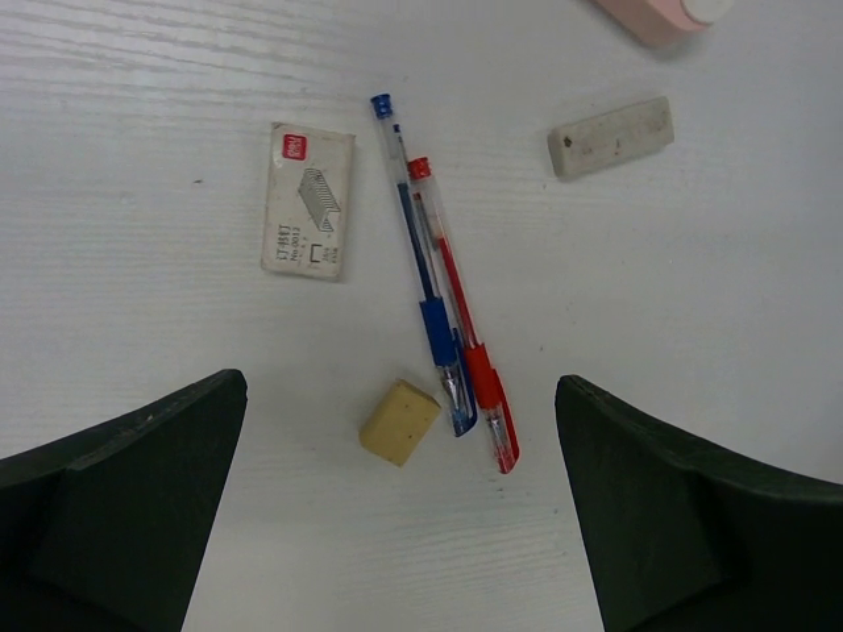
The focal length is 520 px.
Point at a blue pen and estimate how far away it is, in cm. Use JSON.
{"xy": [445, 348], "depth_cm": 22.3}
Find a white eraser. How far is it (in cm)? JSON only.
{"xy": [596, 144], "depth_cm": 21.5}
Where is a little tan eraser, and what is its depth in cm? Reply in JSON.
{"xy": [405, 414], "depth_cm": 22.1}
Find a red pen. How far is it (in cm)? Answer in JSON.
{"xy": [490, 394], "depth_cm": 23.3}
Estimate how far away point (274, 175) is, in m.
0.185
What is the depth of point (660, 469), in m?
0.085
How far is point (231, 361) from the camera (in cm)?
20.9
